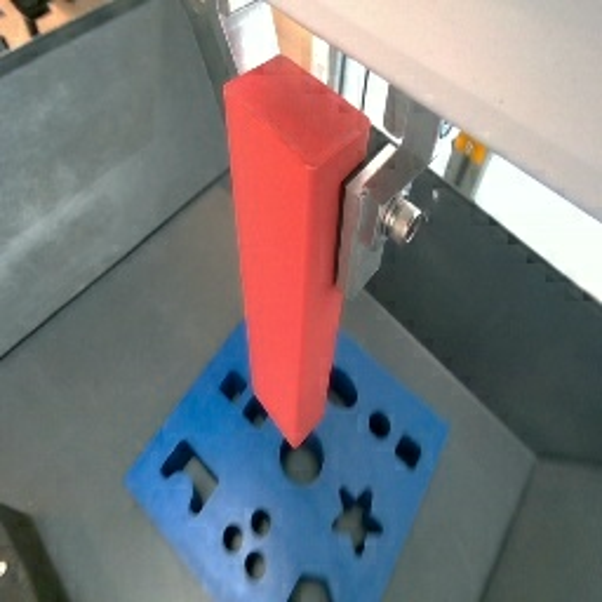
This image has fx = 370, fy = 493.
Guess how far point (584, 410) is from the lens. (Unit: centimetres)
Roughly 36.0 centimetres.

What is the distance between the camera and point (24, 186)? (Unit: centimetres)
The depth is 44.6 centimetres.

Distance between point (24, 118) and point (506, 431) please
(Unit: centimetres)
Approximately 64.2 centimetres.

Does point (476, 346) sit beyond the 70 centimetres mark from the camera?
No.

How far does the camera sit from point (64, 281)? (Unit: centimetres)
Point (64, 281) sits about 47.0 centimetres away.

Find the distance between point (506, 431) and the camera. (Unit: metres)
Roughly 0.421 metres from the viewpoint.

